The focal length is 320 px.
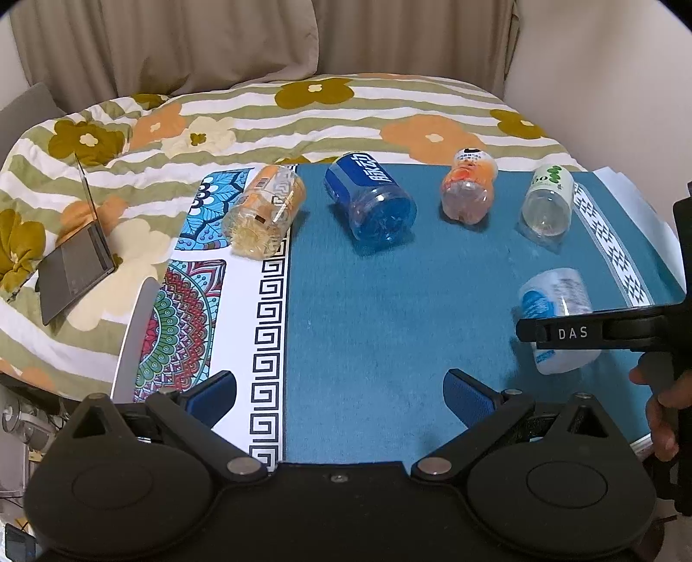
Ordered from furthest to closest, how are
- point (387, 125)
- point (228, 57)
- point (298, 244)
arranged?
point (228, 57) → point (387, 125) → point (298, 244)

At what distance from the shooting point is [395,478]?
2.28 inches

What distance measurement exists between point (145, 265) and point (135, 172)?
1.351 ft

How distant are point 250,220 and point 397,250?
14.3 centimetres

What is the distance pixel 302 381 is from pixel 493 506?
20.6 cm

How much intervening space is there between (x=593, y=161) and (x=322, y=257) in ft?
3.536

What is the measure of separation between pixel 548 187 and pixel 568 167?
0.576 metres

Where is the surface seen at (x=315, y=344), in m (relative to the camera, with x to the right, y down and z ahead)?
(-0.019, 0.036, 0.259)

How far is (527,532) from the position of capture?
3.7cm

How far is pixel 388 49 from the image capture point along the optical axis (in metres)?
1.065

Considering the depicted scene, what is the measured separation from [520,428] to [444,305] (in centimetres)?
20.6

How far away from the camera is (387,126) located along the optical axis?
800 millimetres

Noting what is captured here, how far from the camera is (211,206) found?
357mm

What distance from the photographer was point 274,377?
243mm

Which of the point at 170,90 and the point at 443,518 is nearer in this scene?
the point at 443,518

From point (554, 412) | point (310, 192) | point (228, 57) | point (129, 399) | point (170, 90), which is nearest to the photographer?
point (554, 412)

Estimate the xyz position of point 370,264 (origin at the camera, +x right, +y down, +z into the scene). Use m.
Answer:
(0.030, -0.034, 0.304)

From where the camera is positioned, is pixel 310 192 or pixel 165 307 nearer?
pixel 165 307

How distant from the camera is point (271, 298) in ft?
0.929

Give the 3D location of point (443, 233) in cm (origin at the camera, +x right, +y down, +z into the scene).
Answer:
(11.2, -7.1, 32.7)

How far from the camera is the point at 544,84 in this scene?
84.8cm

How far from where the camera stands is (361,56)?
1.090m

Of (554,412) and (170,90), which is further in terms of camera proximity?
(170,90)
